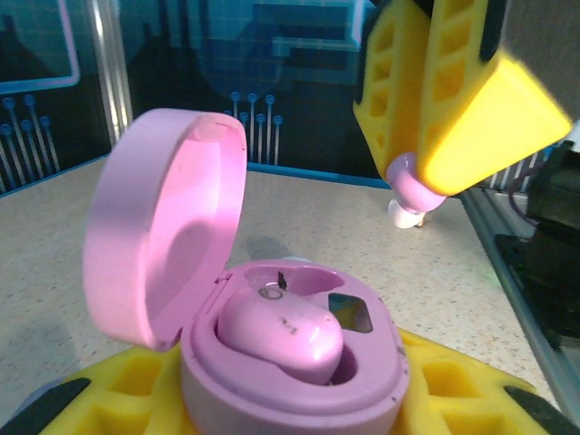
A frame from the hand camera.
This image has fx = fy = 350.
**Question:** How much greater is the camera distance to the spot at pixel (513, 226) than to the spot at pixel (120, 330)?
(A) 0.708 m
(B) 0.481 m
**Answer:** (B) 0.481 m

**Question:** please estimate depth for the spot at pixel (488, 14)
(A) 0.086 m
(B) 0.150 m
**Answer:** (A) 0.086 m

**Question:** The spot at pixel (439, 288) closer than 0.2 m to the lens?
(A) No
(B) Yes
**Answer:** (A) No

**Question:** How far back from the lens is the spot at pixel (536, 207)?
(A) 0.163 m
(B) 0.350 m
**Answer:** (B) 0.350 m

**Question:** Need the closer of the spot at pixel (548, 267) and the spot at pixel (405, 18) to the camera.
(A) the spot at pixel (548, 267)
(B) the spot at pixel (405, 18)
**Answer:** (B) the spot at pixel (405, 18)

